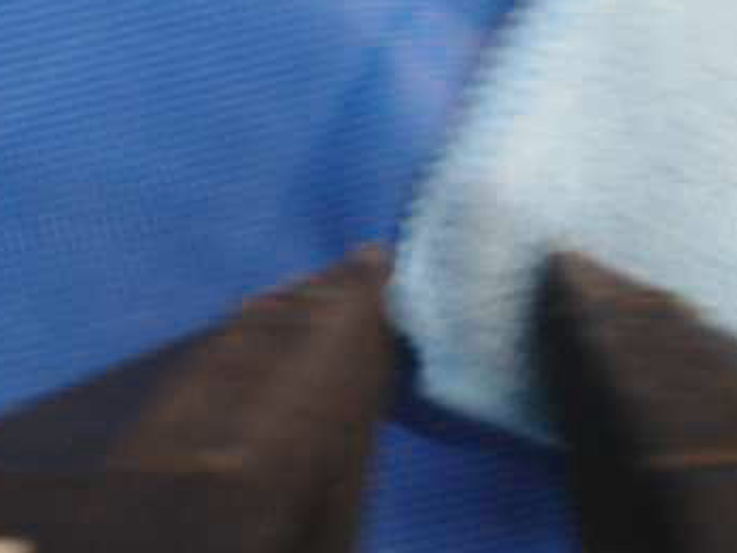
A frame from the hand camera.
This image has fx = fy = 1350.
<question>Give me the depth of point (474, 188). Measure in mm.</question>
<answer>About 154 mm.</answer>
<question>Which object lies further away from the lens, point (498, 528) or point (640, 352)?</question>
<answer>Point (498, 528).</answer>
<question>What's the distance from my viewpoint to point (266, 79)? Measure in mm.</question>
<answer>About 164 mm.</answer>
